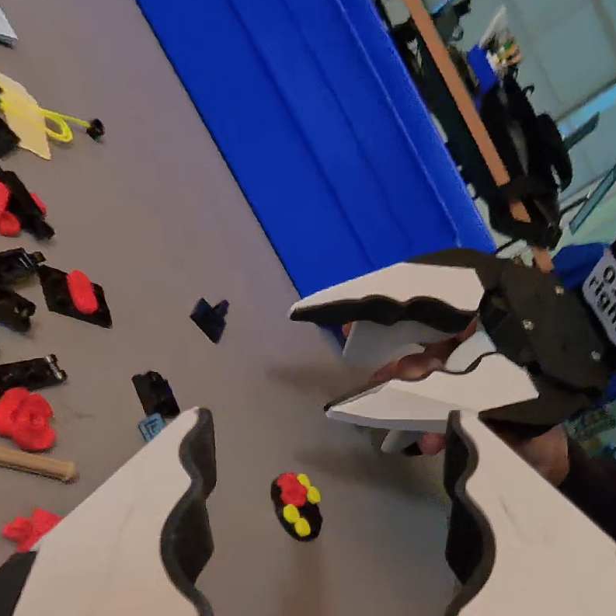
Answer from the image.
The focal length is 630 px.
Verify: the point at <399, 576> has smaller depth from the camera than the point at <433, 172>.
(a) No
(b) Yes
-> (b)
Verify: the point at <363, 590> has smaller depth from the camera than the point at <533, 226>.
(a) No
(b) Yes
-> (b)
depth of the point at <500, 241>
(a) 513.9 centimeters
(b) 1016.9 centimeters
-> (a)
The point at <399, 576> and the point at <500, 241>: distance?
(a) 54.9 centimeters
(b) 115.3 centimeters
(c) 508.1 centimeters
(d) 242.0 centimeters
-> (c)
